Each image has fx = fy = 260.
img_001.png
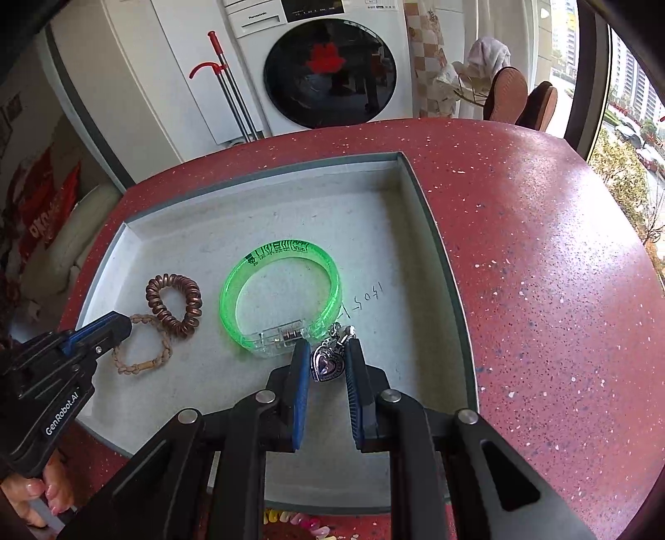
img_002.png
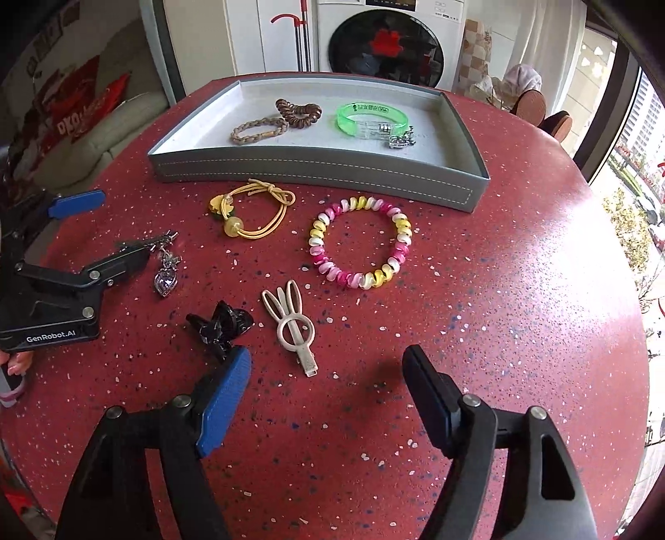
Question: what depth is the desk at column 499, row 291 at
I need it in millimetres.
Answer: The distance from the camera to the desk at column 499, row 291 is 144 mm.

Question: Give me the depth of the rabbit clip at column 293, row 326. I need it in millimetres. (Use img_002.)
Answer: The estimated depth of the rabbit clip at column 293, row 326 from the camera is 132 mm.

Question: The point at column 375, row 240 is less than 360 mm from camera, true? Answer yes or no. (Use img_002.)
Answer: Yes

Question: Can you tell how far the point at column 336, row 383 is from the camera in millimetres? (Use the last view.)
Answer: The depth of the point at column 336, row 383 is 121 mm.

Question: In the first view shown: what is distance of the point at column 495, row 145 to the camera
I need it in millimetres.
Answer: As far as I can tell, the point at column 495, row 145 is 215 mm from the camera.

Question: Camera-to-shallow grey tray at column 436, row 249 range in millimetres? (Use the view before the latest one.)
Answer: In camera coordinates, the shallow grey tray at column 436, row 249 has a depth of 123 mm.

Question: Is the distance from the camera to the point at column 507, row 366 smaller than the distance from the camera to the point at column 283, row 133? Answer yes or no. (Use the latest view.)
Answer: Yes

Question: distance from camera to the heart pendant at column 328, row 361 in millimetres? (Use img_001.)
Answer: The heart pendant at column 328, row 361 is at a depth of 126 mm.

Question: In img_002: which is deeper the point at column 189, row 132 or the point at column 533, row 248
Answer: Of the two, the point at column 189, row 132 and the point at column 533, row 248, the farther is the point at column 189, row 132.

